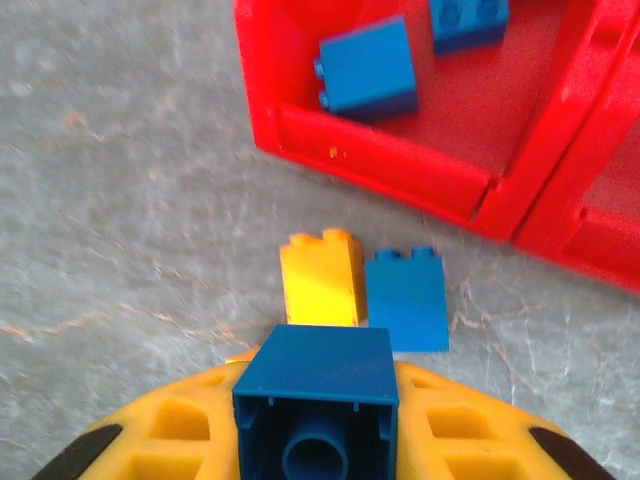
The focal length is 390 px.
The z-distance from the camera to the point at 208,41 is 0.235 m.
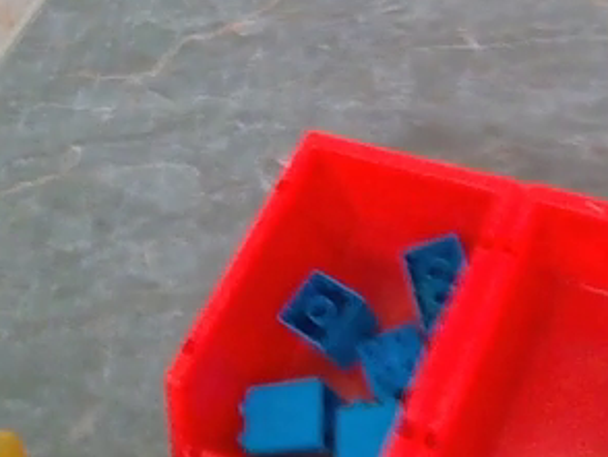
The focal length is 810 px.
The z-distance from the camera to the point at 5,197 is 0.595 m.
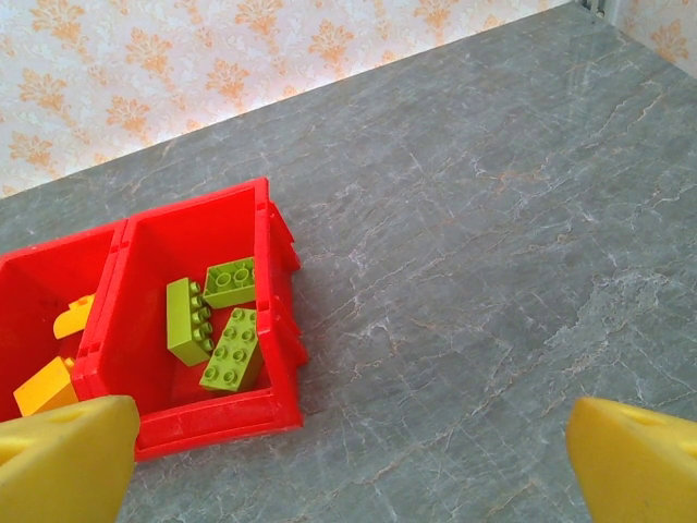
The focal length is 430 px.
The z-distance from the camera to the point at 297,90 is 0.578 m.
